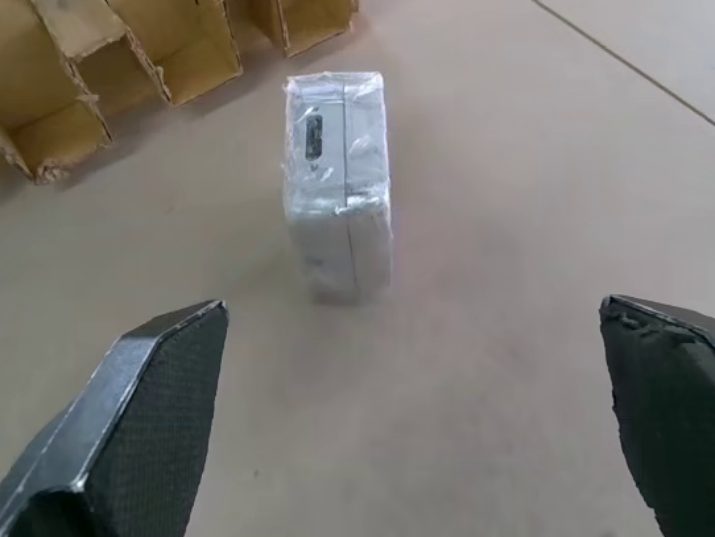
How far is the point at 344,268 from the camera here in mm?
134

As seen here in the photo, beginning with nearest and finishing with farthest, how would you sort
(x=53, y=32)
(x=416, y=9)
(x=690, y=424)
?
(x=690, y=424) < (x=53, y=32) < (x=416, y=9)

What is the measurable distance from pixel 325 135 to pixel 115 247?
0.074 m

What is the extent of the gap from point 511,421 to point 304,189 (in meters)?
0.074

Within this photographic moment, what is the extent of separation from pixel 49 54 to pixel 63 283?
0.233 ft

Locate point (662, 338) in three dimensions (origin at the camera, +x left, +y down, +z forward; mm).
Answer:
(-45, 10, 76)

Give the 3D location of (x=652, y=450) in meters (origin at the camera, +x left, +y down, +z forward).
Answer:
(-0.045, 0.028, 0.078)

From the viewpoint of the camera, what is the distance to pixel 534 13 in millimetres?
199

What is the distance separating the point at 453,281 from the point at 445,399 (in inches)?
1.28

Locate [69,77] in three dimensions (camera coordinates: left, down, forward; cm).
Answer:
(9.1, -6.1, 16.6)

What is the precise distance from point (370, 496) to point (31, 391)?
3.56 inches

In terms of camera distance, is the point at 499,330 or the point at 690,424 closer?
the point at 690,424

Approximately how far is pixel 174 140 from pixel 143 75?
2.6 cm

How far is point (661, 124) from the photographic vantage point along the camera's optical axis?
6.63 inches

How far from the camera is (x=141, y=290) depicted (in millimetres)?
145

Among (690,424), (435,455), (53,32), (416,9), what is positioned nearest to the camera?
(690,424)

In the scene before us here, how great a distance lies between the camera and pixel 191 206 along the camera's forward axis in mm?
160

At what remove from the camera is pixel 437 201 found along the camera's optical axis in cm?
15.6

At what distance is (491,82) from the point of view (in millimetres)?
181

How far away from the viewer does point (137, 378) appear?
6.5 centimetres

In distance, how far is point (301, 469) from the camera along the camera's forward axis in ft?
0.391

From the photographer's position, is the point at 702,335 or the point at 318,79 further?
the point at 318,79
